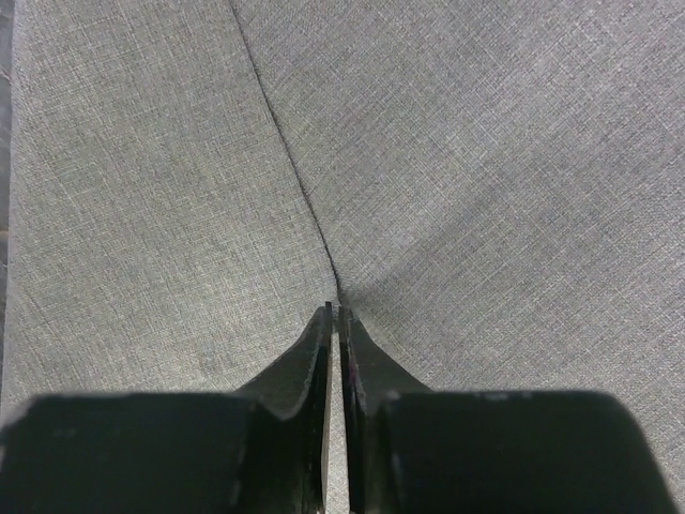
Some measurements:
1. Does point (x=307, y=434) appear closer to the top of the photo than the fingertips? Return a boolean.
false
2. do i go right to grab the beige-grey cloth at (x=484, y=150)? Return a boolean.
true
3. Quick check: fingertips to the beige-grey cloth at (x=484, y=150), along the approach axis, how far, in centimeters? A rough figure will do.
roughly 4 centimeters
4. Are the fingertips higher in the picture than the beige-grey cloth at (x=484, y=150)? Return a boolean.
false
